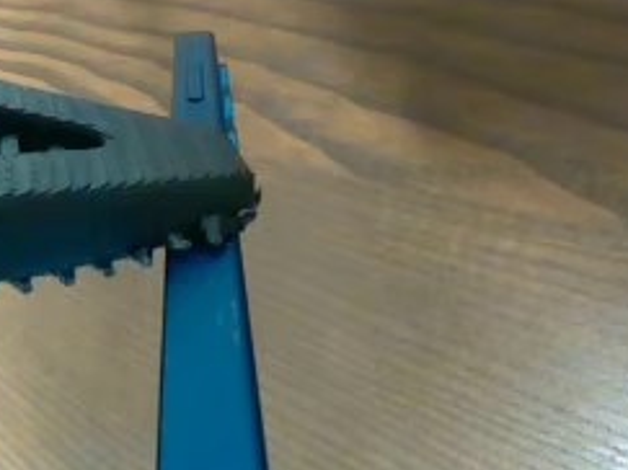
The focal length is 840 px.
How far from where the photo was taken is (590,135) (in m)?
0.22

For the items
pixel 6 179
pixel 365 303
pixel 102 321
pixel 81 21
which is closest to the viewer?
pixel 6 179

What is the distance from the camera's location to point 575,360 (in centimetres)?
21.7

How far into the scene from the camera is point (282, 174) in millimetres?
279

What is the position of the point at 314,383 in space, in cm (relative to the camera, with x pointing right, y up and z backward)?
(-0.1, -4.7, -26.4)

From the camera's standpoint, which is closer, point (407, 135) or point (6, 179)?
point (6, 179)

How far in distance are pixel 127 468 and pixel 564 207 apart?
188 millimetres

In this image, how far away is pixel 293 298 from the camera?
0.892 ft

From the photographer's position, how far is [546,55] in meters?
0.23

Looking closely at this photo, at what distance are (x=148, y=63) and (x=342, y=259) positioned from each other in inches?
4.77

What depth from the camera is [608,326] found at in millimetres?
213

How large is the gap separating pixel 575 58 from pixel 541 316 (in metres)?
0.07

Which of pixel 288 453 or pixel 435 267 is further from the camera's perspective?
pixel 288 453

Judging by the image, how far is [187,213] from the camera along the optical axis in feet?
0.25

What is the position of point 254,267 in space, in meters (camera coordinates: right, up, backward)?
(-0.021, -0.011, -0.283)

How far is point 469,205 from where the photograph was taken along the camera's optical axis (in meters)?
0.24

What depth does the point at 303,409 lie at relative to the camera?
0.871ft

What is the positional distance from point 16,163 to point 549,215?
17.9 centimetres

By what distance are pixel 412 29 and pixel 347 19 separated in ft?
0.08

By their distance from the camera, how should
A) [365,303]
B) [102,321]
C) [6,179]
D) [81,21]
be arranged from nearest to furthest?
[6,179]
[365,303]
[102,321]
[81,21]

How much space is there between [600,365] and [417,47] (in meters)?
0.10

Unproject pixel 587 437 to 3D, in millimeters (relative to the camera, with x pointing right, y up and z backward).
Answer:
(66, -50, -213)

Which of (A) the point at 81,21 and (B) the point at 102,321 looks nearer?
(B) the point at 102,321
